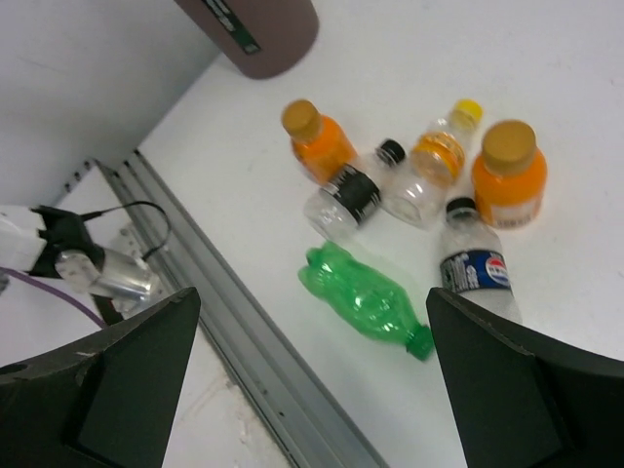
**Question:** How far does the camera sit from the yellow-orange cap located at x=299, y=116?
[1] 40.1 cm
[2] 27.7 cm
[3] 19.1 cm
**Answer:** 1

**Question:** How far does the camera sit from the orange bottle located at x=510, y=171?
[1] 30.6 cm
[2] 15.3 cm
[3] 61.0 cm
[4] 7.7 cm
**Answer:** 1

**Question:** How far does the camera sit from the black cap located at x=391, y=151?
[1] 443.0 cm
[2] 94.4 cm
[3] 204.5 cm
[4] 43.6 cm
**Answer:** 4

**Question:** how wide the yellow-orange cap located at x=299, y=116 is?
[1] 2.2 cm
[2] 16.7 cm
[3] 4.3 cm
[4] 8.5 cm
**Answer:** 3

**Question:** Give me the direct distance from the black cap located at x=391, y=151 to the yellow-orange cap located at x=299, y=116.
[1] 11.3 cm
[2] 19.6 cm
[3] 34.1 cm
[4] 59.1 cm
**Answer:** 1

